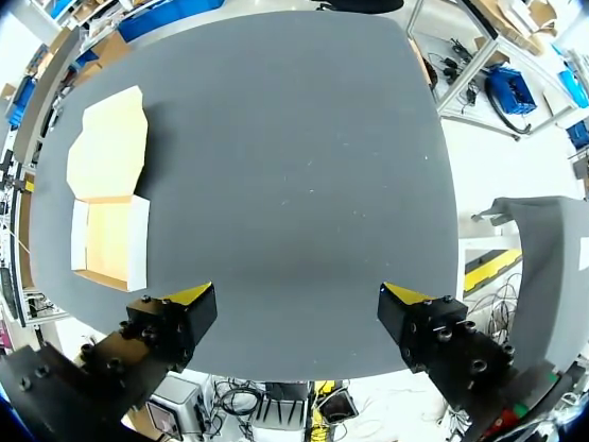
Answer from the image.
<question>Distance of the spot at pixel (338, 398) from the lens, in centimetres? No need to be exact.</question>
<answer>approx. 87 cm</answer>
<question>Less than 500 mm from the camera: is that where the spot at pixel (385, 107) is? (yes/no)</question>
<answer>yes</answer>
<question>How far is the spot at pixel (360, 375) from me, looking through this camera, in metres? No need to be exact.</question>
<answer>approx. 0.25 m</answer>
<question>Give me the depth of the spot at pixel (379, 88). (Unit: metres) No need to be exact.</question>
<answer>approx. 0.29 m</answer>
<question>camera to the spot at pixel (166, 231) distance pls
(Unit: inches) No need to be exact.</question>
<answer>approx. 12 in</answer>
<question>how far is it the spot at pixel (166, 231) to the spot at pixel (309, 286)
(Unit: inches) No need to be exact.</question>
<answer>approx. 9 in</answer>
